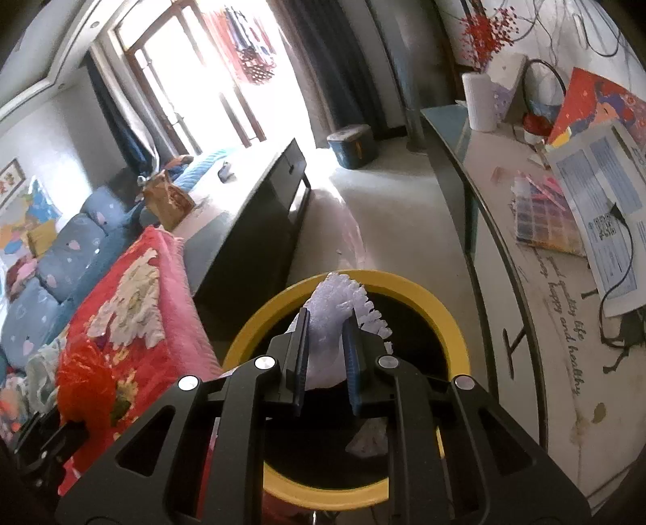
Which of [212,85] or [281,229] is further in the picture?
[212,85]

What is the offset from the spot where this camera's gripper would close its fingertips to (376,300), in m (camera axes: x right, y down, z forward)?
(0.063, 0.015, 0.163)

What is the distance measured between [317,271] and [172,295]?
0.76 metres

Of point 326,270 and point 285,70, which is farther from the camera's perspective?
point 285,70

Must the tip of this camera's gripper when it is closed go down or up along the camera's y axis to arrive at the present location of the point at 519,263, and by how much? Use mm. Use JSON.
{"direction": "up", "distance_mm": 26}

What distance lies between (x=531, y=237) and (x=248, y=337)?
444 millimetres

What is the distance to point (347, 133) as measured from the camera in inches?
61.77

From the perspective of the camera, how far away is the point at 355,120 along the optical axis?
166.8 centimetres

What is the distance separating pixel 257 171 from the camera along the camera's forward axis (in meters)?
1.08

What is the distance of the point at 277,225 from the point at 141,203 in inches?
68.55

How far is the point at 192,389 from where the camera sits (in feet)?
0.20

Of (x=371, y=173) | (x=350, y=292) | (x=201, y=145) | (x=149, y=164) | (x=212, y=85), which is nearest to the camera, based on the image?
(x=350, y=292)

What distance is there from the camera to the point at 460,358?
182 millimetres

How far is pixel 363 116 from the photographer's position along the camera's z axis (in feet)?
5.45

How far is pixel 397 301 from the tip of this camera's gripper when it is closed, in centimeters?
16.4

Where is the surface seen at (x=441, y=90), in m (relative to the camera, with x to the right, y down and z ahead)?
(0.763, -1.069, 1.197)

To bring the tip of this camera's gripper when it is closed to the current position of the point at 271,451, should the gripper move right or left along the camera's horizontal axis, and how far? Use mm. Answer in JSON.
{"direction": "left", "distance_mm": 60}

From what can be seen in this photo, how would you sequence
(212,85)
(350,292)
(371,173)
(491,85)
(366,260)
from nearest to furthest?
(350,292) < (491,85) < (366,260) < (371,173) < (212,85)

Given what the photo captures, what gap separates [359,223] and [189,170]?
145.5 cm

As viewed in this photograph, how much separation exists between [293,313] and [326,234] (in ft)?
3.16

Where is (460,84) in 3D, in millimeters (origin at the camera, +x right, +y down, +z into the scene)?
(877, -1105, 1123)

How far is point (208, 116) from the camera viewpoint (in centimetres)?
213.5

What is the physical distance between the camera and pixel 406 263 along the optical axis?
94.7 cm

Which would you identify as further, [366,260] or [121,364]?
[366,260]

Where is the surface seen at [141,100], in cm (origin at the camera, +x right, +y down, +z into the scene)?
(-199.7, -172.5, 176.9)

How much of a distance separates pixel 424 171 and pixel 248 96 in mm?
1802

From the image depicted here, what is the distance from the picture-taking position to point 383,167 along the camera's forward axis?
1549mm
